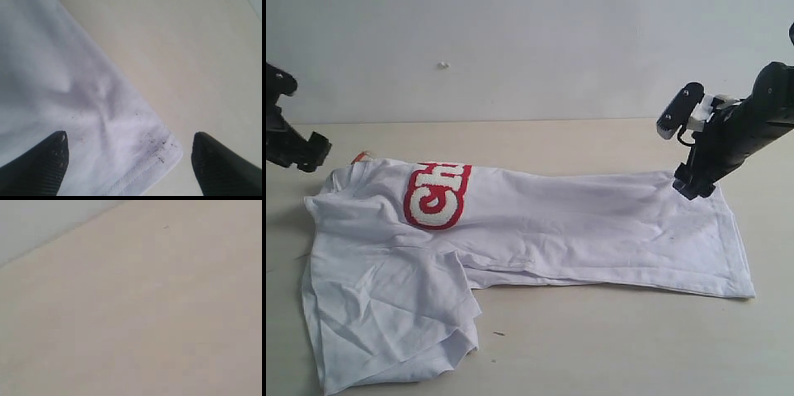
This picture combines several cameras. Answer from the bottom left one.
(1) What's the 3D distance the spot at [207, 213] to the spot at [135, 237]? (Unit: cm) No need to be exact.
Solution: Straight line: 6 centimetres.
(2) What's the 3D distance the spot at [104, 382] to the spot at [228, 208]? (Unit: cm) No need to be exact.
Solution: Straight line: 14 centimetres.
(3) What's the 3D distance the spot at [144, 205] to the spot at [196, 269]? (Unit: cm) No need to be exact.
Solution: Straight line: 8 centimetres.
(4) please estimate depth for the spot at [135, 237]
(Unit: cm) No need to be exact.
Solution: It's about 30 centimetres away.
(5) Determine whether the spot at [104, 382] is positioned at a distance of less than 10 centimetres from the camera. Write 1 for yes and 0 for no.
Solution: 0
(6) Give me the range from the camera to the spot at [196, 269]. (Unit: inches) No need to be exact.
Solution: The spot at [196, 269] sits about 11 inches away.
